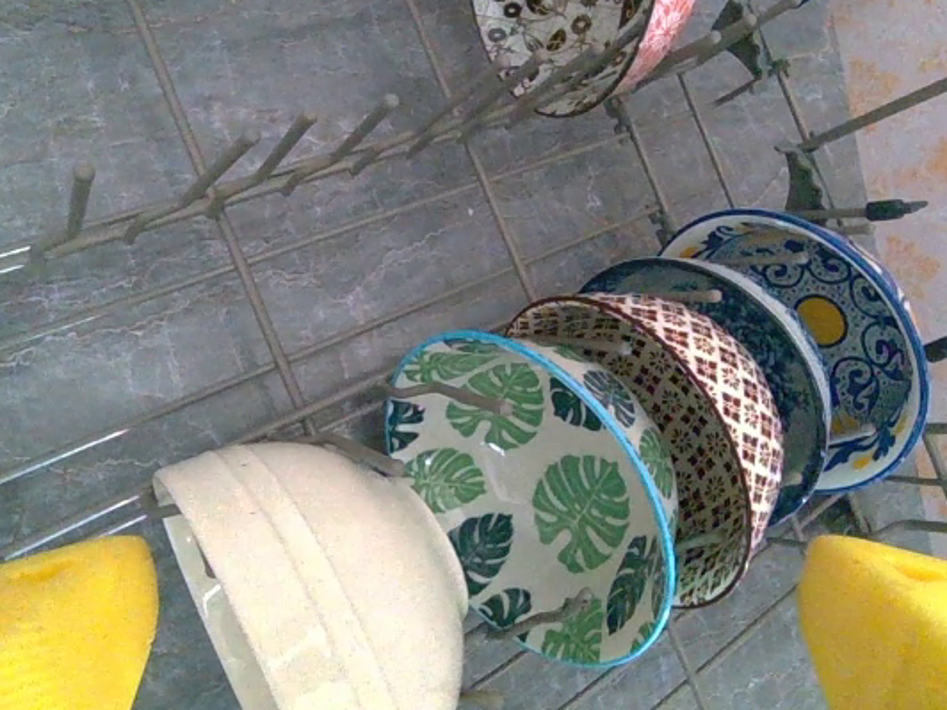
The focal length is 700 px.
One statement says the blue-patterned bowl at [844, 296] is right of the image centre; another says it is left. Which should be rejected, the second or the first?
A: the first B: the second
B: the second
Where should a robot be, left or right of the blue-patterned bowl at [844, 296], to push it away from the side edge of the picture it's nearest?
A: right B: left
A: right
